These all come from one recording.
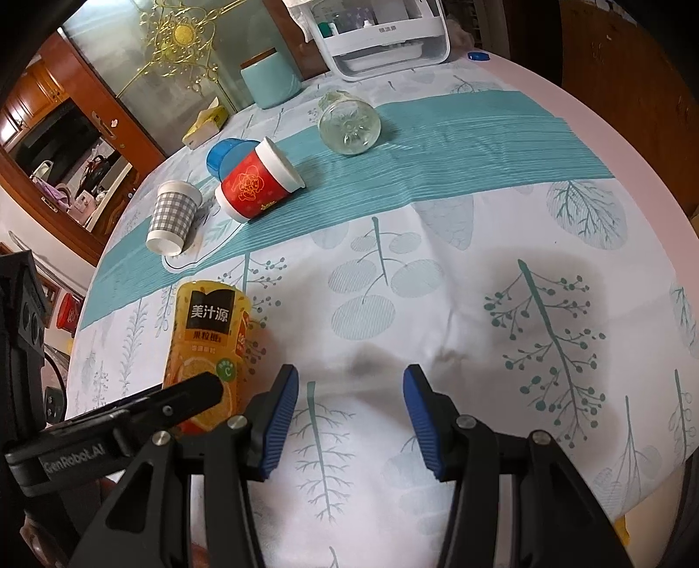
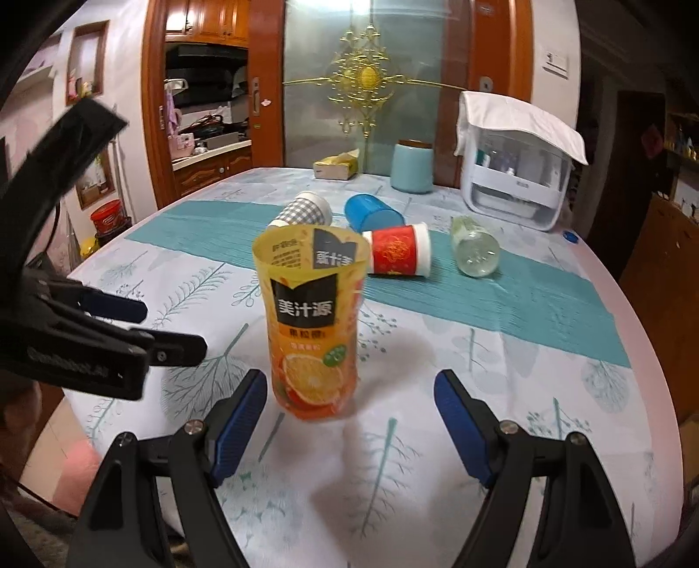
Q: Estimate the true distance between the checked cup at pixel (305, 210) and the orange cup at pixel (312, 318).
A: About 26.7 cm
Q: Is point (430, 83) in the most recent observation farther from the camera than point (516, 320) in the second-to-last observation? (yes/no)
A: Yes
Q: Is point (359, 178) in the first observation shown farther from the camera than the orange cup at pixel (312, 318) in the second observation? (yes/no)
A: Yes
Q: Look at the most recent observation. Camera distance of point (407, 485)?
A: About 14.8 cm
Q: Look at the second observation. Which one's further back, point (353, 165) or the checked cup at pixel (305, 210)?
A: Point (353, 165)
